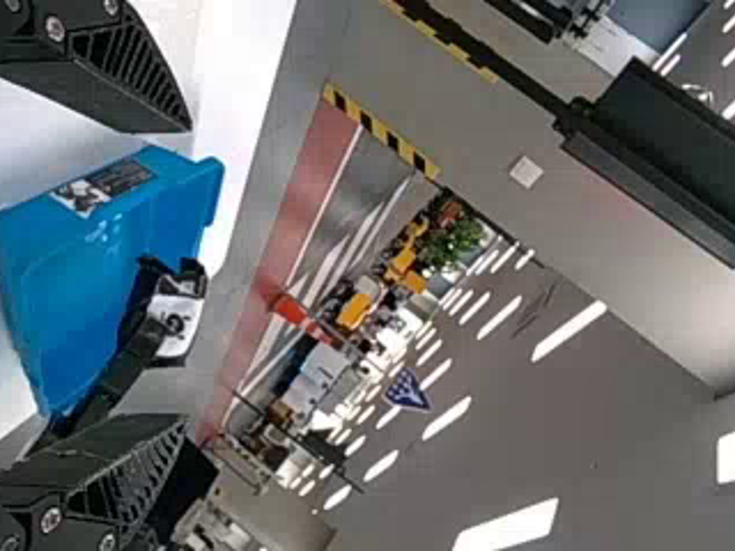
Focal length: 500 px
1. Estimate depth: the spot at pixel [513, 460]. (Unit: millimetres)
about 4172 millimetres
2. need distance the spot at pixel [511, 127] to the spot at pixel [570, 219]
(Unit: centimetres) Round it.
about 54 centimetres
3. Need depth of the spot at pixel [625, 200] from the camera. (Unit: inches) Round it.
about 89 inches
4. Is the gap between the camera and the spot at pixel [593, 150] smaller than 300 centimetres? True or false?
true
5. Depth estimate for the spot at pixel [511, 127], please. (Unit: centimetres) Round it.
about 234 centimetres
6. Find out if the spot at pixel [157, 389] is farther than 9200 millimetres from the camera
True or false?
false
